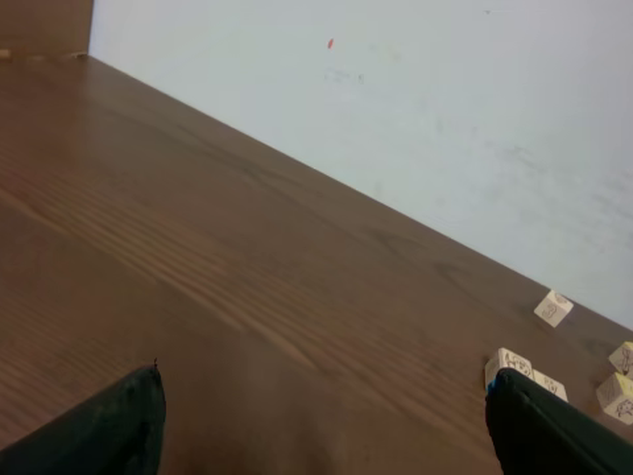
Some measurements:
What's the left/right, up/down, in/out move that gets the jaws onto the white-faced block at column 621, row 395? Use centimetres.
right 28.4 cm / down 24.3 cm / forward 23.1 cm

